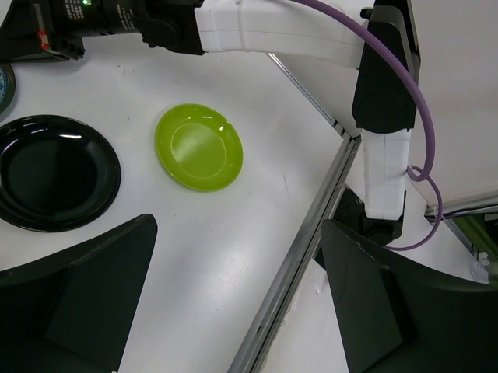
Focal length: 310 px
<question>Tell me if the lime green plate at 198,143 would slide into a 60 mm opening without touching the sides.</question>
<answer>No</answer>
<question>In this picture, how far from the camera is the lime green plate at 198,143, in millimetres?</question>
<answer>About 501 mm</answer>
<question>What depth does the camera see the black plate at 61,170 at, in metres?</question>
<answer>About 0.379 m</answer>
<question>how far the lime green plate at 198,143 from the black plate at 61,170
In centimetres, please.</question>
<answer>About 20.1 cm</answer>
